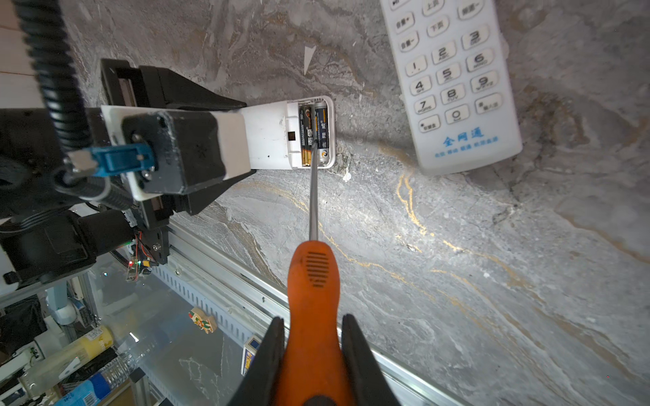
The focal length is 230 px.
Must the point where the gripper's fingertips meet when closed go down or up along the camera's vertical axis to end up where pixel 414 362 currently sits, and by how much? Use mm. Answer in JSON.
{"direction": "down", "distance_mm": 88}

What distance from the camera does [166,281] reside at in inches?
15.78

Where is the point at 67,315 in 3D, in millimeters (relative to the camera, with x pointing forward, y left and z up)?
(714, 768, -343)

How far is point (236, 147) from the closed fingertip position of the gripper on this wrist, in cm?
8.7

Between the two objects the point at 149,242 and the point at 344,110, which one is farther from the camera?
the point at 149,242

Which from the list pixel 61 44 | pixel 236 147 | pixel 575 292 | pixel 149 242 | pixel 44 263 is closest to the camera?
pixel 61 44

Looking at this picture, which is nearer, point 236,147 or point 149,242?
point 236,147

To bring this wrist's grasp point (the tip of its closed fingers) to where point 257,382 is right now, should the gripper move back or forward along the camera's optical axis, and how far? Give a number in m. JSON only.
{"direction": "back", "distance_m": 0.038}

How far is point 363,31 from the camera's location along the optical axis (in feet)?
0.52

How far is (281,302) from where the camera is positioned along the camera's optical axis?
27.3 cm

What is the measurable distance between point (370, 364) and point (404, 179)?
0.13m

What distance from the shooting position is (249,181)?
24.5 centimetres

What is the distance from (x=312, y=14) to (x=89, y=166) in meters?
0.17

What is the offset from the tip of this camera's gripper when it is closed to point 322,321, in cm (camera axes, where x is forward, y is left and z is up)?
(-1.7, -0.5, 1.2)

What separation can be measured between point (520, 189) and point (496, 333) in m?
0.10

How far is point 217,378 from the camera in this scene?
39.7cm

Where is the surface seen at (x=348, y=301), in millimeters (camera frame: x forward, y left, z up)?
(223, -37, -94)

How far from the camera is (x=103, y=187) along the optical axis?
3.94 inches

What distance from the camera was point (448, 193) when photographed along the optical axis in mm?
157

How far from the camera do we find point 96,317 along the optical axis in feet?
2.28

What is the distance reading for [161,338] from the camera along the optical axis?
483 millimetres

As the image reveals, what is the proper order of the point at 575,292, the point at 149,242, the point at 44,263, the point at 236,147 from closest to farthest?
the point at 236,147
the point at 575,292
the point at 44,263
the point at 149,242

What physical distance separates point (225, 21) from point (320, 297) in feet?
0.79

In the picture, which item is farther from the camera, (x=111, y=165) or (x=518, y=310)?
(x=518, y=310)

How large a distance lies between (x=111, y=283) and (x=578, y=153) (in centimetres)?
79.3

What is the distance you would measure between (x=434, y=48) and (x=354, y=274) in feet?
0.56

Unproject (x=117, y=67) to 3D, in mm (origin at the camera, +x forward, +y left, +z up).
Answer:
(136, 116, 75)
